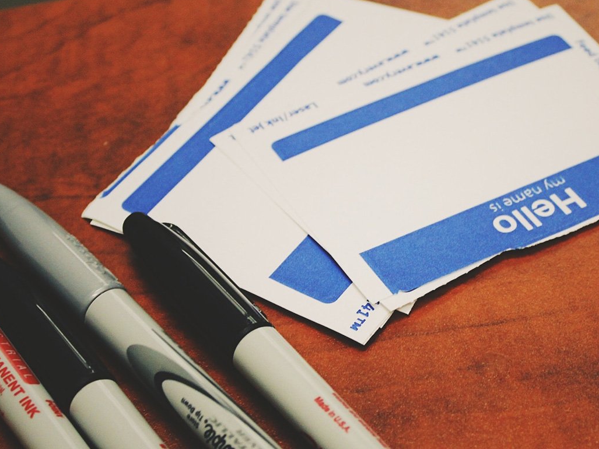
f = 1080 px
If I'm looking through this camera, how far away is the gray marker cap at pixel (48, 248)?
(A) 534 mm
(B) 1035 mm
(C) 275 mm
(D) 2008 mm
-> C
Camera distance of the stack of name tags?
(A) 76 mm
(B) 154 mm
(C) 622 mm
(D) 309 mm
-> D
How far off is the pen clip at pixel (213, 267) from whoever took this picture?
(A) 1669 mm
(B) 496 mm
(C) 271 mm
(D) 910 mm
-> C
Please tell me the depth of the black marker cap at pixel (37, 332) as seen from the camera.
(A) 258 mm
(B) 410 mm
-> A
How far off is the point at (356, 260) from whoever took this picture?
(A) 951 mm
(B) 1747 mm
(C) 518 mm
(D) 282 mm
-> D
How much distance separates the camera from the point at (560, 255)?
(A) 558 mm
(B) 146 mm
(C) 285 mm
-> C
